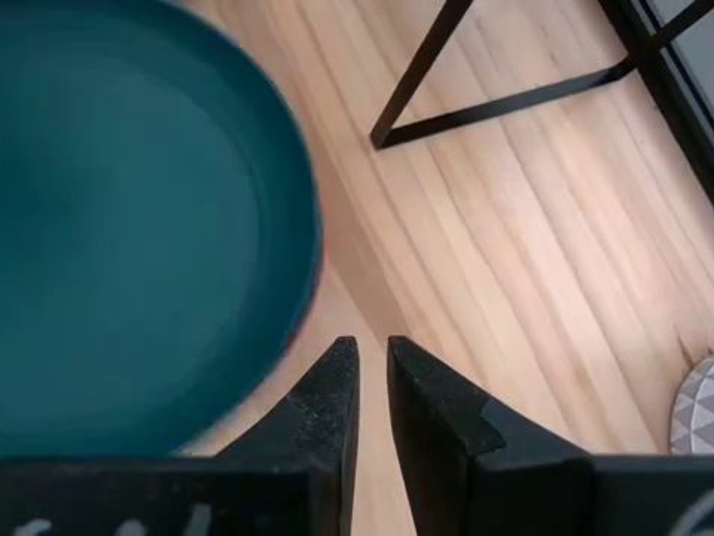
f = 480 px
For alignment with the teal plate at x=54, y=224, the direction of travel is left.
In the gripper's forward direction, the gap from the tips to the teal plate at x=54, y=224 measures 123 millimeters.
